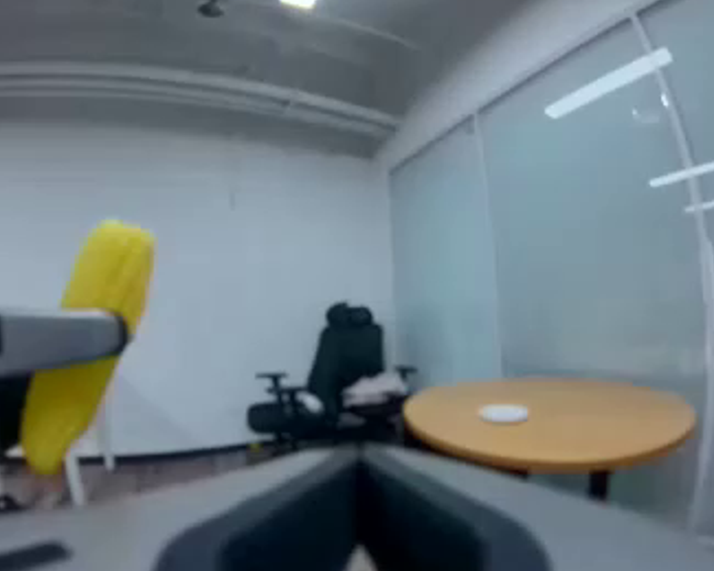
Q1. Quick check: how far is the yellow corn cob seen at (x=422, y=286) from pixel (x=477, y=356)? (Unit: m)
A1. not in view

Q2. What's the camera depth reading for pixel (x=139, y=343)? (Unit: m)
A2. 2.11

Q3. what depth is the plate at
(Unit: m)
A3. 0.95

Q4. Estimate the distance that separates pixel (x=521, y=323) and pixel (x=640, y=343). (Unit: m)
A4. 0.63

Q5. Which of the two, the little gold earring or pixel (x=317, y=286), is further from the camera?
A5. not found

